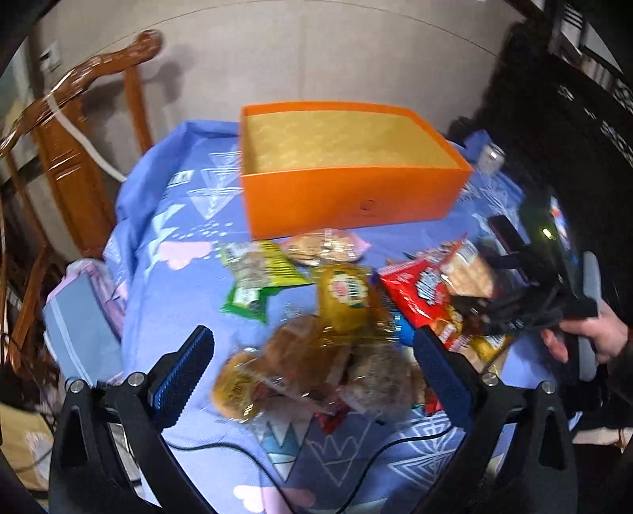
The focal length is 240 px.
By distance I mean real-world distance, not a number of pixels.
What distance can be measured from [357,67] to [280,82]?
0.176 meters

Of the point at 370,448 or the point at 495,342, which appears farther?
the point at 495,342

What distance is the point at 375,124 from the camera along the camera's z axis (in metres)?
0.430

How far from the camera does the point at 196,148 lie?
46.1 centimetres

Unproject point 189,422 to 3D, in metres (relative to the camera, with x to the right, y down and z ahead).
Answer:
(-0.138, 0.181, 0.201)

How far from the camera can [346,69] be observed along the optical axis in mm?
417

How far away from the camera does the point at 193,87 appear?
0.399 m

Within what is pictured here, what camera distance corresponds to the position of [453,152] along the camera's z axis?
32.7 cm

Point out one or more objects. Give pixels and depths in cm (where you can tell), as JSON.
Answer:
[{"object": "blurred bread packet", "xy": [300, 356], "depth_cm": 21.0}, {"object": "wooden chair", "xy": [61, 149]}, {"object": "blue patterned cloth", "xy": [165, 222], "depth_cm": 35.0}, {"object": "orange box", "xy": [348, 198], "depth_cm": 30.1}, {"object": "black cable", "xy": [223, 445]}, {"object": "red chip bag", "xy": [419, 289], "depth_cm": 22.8}]

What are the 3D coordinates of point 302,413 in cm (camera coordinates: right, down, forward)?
(-1.1, 16.2, 22.2)

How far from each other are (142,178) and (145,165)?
0.086 ft

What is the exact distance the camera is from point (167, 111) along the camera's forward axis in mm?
430

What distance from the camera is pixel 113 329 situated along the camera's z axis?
42.2cm

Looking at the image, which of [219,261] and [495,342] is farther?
[219,261]

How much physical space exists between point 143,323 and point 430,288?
352 millimetres

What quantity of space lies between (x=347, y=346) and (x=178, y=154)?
483mm

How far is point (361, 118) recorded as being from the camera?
1.365 ft

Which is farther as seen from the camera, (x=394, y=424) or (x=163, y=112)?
(x=163, y=112)
